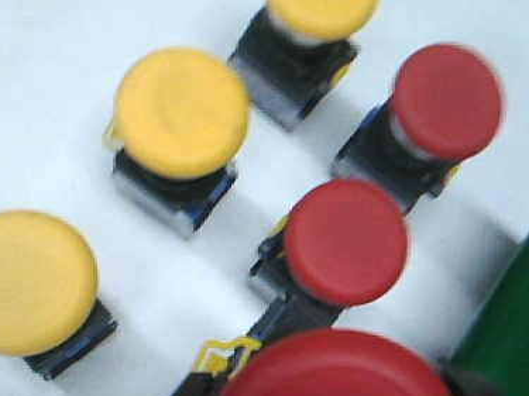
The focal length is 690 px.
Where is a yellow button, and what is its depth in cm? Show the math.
Location: (19, 285)
Endpoints: (19, 210), (19, 355)
Span in the image = 355 - 210 = 145 px
Actual span ≈ 3.8 cm
Depth = focal length * actual span / span in the image = 690 * 3.8 / 145 = 18.1 cm
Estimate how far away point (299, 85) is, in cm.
25.2
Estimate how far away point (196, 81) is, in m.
0.203
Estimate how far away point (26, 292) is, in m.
0.180
